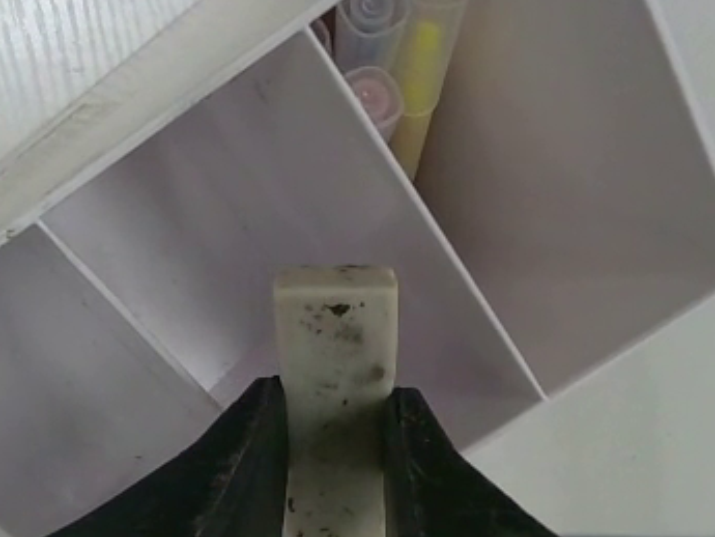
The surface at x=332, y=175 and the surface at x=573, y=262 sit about 68 millimeters from each other.
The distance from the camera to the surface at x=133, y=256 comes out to 233 millimeters.
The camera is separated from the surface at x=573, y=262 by 195 millimeters.
